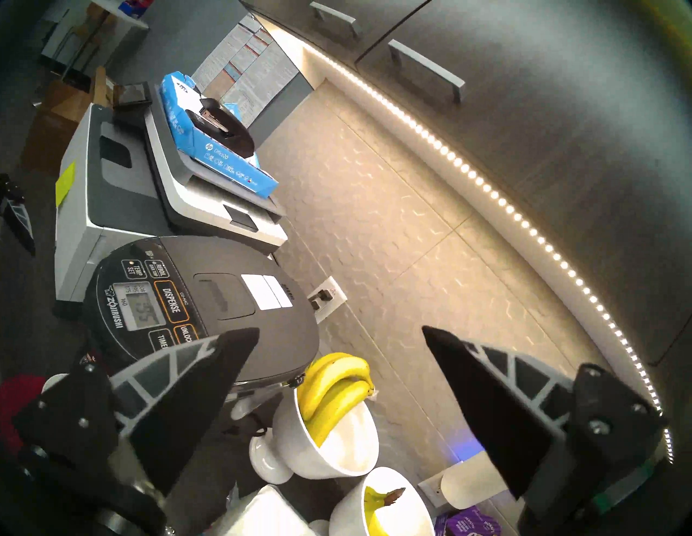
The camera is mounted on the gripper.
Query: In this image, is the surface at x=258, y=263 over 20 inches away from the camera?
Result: No.
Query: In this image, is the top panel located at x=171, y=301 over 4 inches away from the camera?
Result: Yes.
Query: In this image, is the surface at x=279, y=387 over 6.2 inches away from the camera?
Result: Yes.
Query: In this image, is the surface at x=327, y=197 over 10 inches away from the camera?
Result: Yes.
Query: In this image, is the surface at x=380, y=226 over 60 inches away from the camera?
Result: No.
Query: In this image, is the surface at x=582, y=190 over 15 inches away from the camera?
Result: No.
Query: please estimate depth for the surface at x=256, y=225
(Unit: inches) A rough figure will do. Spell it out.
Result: Twenty-one inches.
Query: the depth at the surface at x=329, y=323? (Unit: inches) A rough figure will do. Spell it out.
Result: Twenty-six inches.
